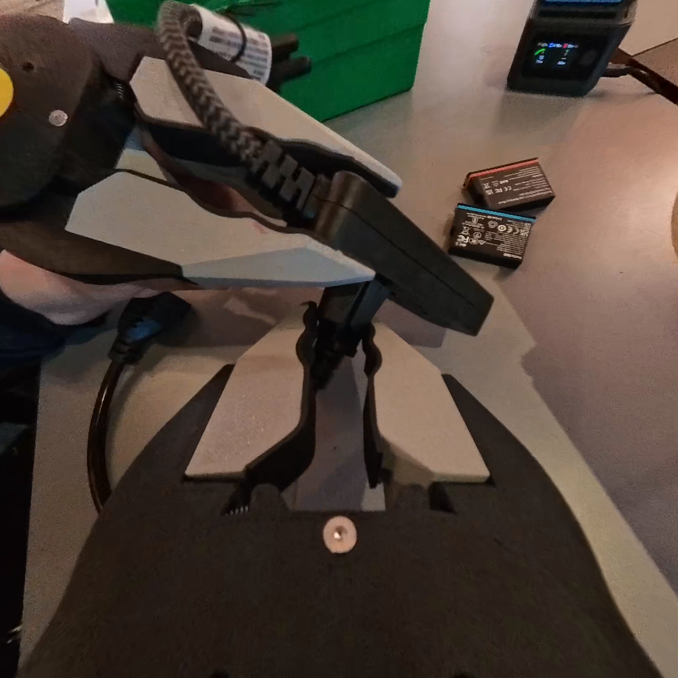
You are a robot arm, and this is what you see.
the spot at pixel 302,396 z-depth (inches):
3
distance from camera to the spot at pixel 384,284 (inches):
5
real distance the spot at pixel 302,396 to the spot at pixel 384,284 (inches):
2
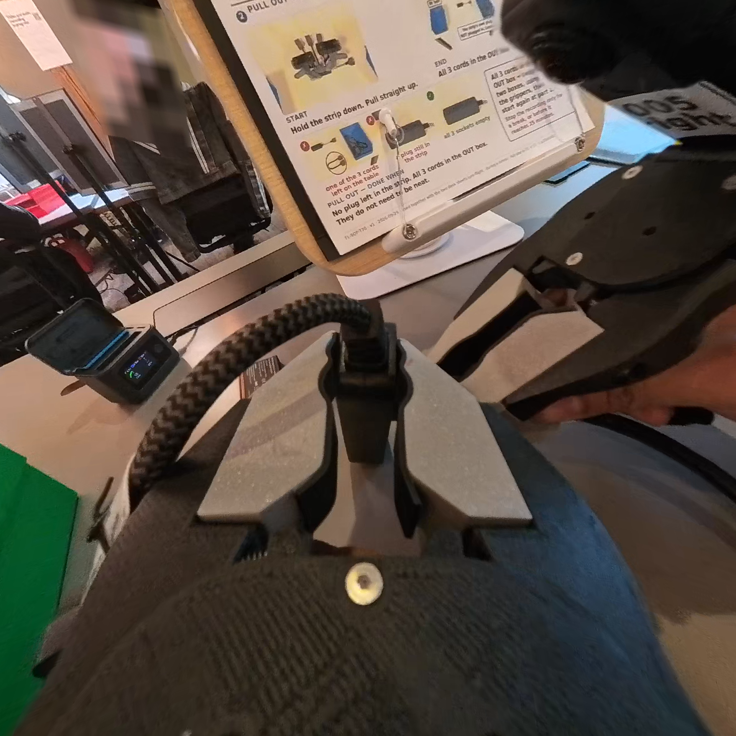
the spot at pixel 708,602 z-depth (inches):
5
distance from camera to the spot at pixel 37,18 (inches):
109
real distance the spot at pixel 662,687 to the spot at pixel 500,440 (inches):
2
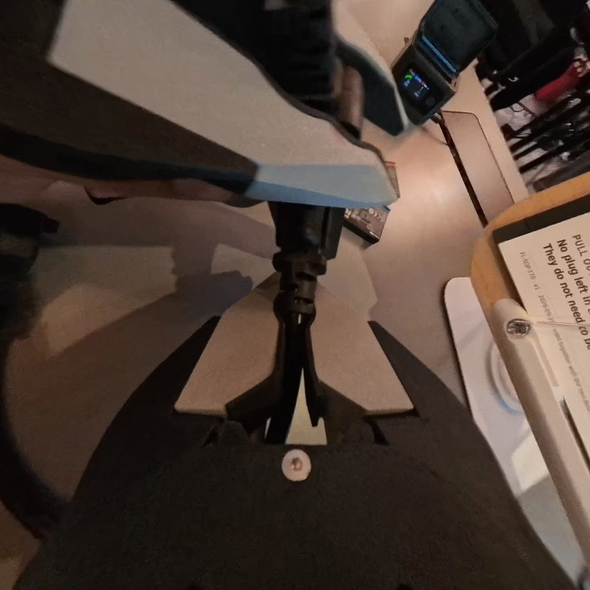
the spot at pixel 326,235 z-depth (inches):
4
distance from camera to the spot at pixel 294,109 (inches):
3
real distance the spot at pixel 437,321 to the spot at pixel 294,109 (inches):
10
